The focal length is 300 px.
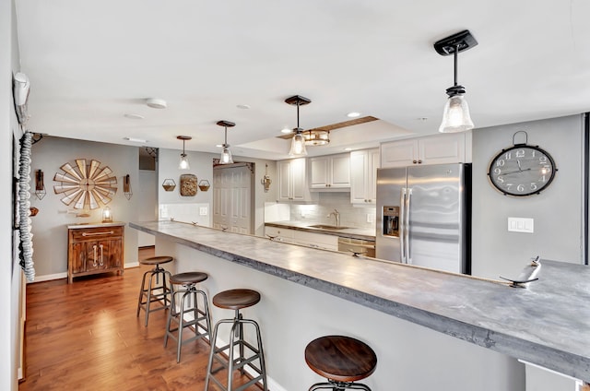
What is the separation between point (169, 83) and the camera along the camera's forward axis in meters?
1.99

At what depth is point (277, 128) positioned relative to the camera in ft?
10.8

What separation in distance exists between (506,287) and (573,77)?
4.72 ft

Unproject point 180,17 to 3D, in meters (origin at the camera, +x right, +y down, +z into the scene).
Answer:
(-0.47, -0.73, 1.23)

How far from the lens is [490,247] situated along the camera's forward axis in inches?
124

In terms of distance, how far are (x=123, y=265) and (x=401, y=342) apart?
5.32m

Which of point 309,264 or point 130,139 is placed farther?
point 130,139

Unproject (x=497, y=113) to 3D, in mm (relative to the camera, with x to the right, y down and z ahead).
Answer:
(1754, -707, 2602)

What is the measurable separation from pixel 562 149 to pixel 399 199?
155 cm

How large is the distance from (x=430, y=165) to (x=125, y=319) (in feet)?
12.5

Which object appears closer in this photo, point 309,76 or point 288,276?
point 288,276

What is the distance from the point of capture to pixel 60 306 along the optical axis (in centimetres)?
370

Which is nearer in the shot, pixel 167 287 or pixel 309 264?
pixel 309 264

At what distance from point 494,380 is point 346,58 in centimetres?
156

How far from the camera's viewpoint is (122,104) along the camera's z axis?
2.45 m

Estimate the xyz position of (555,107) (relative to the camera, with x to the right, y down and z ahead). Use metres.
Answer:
(2.08, -0.70, 2.40)

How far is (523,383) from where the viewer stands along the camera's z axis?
41.1 inches

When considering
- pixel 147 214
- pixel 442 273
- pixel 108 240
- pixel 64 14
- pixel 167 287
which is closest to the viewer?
pixel 64 14

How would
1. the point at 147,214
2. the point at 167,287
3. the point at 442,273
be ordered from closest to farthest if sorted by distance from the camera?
the point at 442,273 < the point at 167,287 < the point at 147,214

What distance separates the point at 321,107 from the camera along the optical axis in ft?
8.14

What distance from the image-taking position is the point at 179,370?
2375mm

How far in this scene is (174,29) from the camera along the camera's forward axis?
1328 millimetres

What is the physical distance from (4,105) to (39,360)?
248 centimetres
